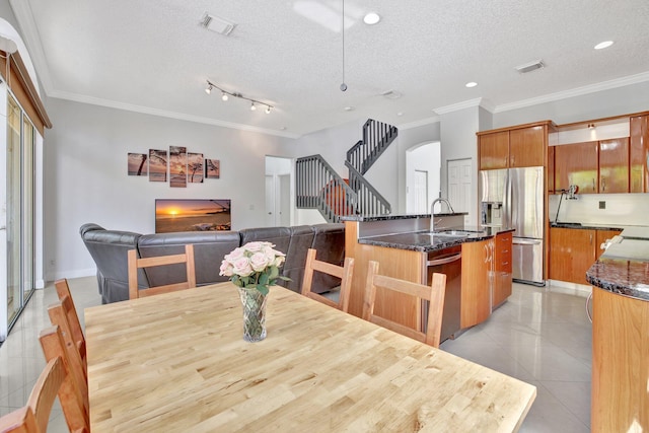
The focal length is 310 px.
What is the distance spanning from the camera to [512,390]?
2.72 ft

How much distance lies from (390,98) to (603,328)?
432cm

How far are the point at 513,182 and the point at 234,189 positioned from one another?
5275 mm

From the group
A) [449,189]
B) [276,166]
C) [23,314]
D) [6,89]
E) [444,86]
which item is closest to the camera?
[6,89]

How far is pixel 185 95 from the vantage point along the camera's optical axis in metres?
4.89

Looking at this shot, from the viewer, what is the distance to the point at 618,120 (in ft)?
13.3

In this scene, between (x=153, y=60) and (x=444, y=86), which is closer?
(x=153, y=60)

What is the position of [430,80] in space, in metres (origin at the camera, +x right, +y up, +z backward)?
(1.44, 1.85, -4.18)

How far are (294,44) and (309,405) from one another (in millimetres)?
3410

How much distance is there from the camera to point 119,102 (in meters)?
5.24

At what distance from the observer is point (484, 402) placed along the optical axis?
786 millimetres

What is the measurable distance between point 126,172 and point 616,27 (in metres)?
6.87

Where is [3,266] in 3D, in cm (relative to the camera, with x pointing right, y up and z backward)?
(-275, -43, -262)

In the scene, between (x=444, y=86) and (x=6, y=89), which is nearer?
(x=6, y=89)

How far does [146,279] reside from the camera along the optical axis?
2943mm

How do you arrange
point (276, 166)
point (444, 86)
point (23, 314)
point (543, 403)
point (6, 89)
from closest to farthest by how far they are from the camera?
point (543, 403) < point (6, 89) < point (23, 314) < point (444, 86) < point (276, 166)

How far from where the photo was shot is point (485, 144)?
4.95 meters

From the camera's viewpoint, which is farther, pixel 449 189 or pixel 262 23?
pixel 449 189

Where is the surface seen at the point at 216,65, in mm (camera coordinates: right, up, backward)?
(-1329, 1859, -3770)

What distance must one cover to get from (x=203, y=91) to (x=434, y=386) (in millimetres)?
5042

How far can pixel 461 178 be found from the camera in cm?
538

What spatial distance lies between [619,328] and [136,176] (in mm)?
6386

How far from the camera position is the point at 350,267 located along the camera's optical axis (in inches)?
60.5
